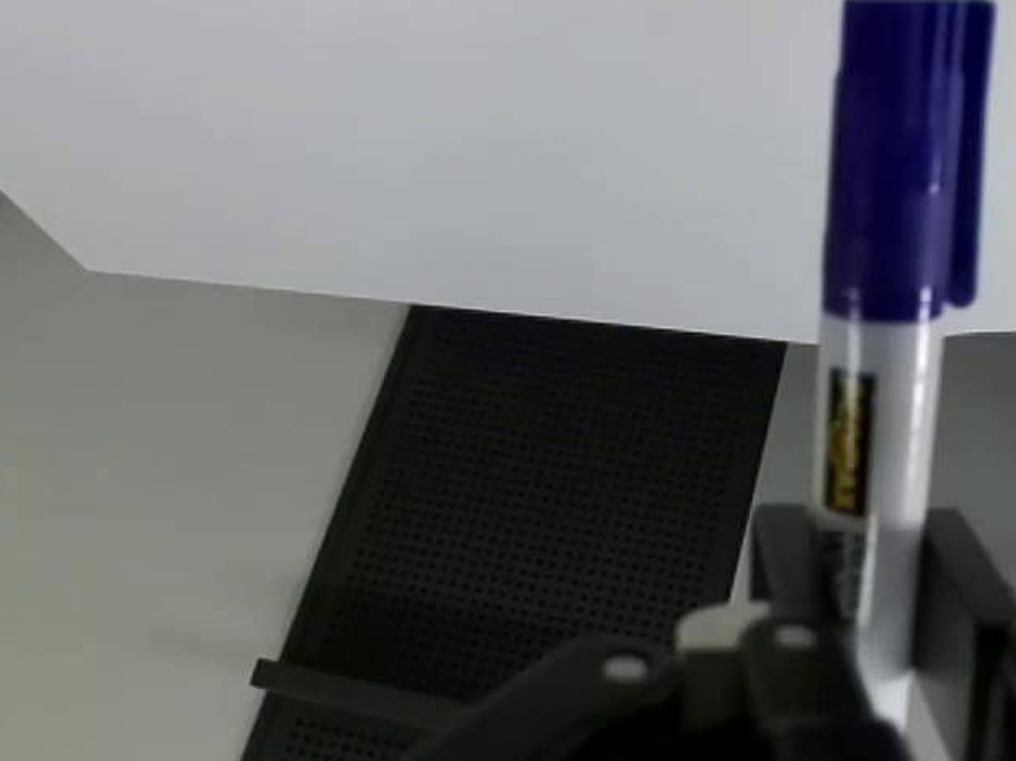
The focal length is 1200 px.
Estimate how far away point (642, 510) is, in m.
0.921
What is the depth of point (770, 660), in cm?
12.3
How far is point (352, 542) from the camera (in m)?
0.947
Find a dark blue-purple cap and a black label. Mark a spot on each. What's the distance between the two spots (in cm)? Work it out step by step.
Dark blue-purple cap: at (917, 43), depth ≈ 13.6 cm
Black label: at (845, 495), depth ≈ 15.5 cm
Difference in the image plane ≈ 5.2 cm
Depth difference = 15.5 − 13.6 = 1.9 cm
Straight-line distance = √(difference in the image plane² + depth difference²) = √(5.2² + 1.9²) = 5.5 cm
